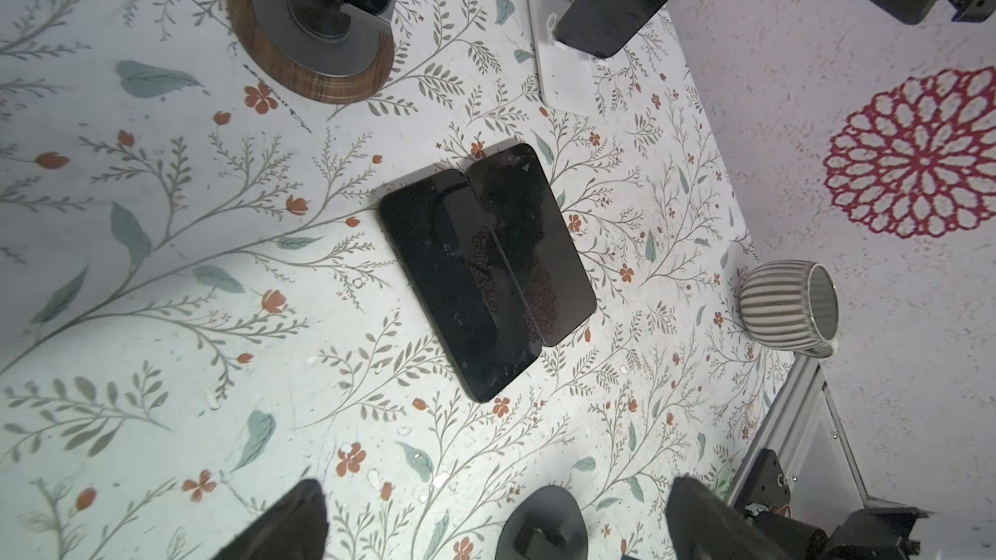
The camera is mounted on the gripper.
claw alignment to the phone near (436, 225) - 4.2 cm left, 0.8 cm up
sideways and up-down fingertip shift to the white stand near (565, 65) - 6.4 cm right, 10.4 cm up
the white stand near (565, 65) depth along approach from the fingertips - 33.5 cm
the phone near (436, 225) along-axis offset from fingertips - 18.4 cm
